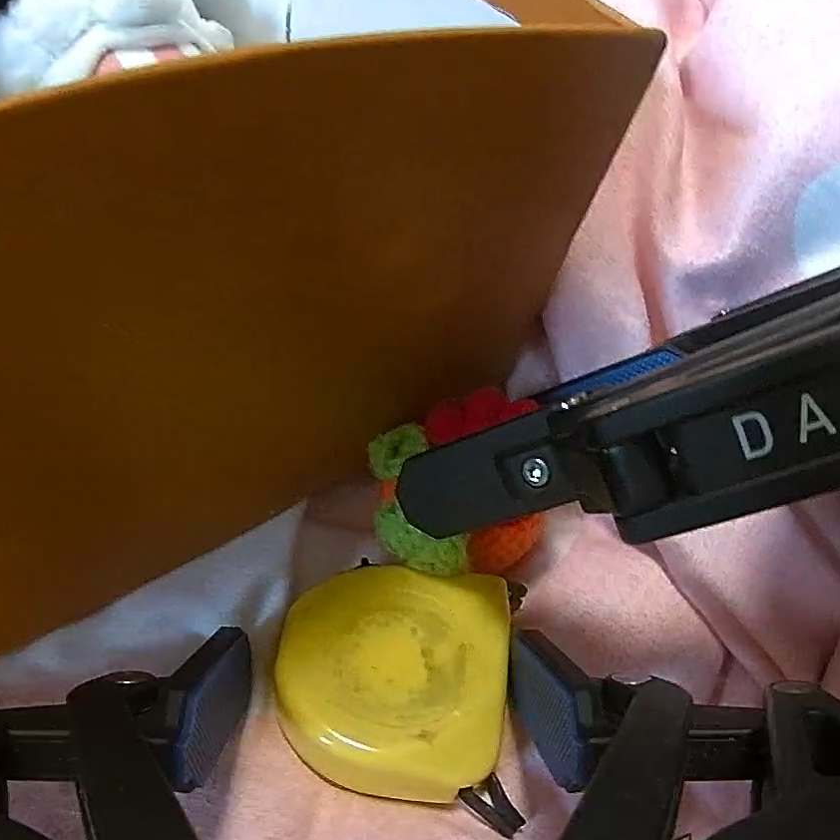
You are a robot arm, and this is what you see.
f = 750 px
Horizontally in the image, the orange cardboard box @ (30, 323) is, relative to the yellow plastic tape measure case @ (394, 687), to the left.
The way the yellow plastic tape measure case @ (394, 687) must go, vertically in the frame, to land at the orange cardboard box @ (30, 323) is up.
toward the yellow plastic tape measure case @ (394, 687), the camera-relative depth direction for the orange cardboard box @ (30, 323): farther
